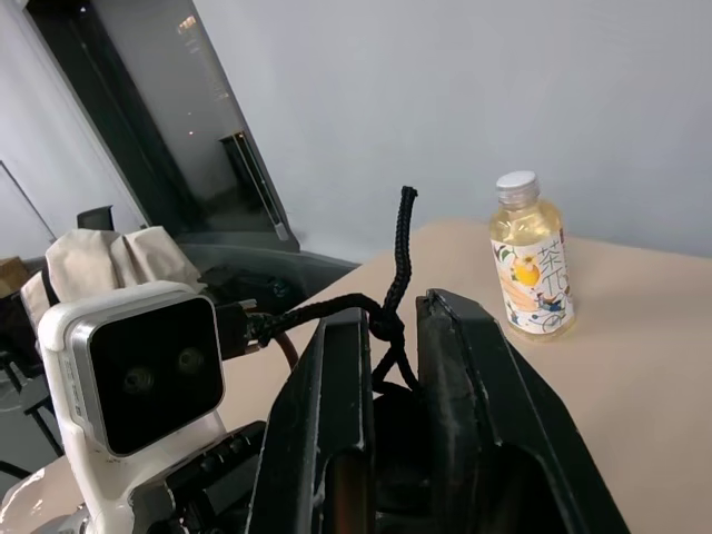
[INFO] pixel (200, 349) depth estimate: 154 millimeters
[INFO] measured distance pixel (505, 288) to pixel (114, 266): 1111 millimeters
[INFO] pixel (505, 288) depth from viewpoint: 449 millimeters
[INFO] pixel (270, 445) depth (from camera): 63 millimeters
